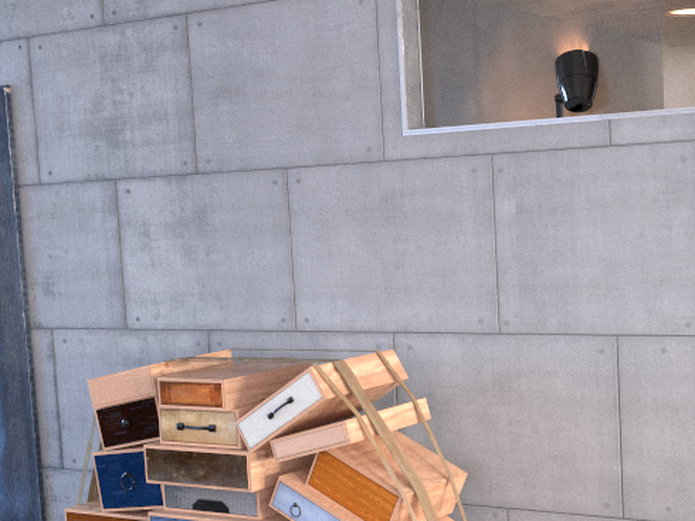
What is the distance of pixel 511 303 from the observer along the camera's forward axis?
4827mm

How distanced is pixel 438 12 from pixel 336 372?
1546 mm

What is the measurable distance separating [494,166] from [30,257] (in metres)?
2.64

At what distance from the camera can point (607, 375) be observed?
15.1 feet

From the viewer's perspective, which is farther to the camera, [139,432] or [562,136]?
[139,432]

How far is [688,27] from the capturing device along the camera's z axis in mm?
4733

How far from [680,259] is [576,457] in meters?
0.87

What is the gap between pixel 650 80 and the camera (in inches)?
179

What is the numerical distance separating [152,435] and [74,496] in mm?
1496

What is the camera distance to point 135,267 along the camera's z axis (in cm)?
599

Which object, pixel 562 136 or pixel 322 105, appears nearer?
pixel 562 136

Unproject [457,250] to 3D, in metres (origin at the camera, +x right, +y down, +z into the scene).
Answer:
(0.43, -0.04, 4.96)

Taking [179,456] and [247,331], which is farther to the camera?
[247,331]

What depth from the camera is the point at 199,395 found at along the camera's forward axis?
474cm

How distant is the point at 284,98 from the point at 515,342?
4.82ft

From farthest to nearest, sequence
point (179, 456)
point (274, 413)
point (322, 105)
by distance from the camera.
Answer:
point (322, 105)
point (179, 456)
point (274, 413)

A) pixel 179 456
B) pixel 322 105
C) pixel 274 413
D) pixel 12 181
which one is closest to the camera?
pixel 274 413

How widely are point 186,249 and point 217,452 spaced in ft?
4.42

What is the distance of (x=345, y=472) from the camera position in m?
4.50

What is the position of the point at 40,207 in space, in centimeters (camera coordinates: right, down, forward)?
(-147, -25, 634)

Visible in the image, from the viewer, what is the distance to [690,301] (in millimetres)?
4393

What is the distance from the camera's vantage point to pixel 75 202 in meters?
6.19

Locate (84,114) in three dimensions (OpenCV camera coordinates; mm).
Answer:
(-1210, -673, 6115)
